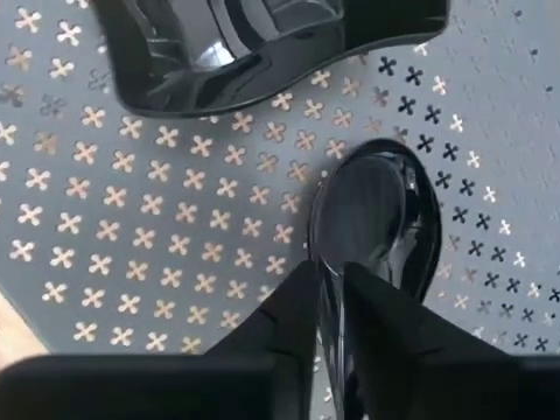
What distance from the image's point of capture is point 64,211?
12.3cm

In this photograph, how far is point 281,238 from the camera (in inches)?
5.35

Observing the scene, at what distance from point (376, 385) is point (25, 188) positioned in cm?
11.6

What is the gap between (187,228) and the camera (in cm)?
13.0

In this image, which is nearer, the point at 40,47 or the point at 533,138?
the point at 40,47

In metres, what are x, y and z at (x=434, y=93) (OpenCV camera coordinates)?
(0.059, -0.044, 0.142)

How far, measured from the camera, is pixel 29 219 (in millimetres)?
121

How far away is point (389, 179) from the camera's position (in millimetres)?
134

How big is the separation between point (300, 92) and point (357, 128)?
0.03 m

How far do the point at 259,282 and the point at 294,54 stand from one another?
0.08 m

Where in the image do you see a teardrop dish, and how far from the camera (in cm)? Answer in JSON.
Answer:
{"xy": [376, 222], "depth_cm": 13.2}

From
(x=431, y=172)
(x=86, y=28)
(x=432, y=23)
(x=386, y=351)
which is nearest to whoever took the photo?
(x=386, y=351)

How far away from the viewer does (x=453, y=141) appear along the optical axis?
14.5 cm

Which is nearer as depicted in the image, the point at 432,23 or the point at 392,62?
the point at 432,23

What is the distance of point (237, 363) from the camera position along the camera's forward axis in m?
0.04

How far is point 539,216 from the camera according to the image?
0.15 m

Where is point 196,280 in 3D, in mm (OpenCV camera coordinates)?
(-29, 24, 132)
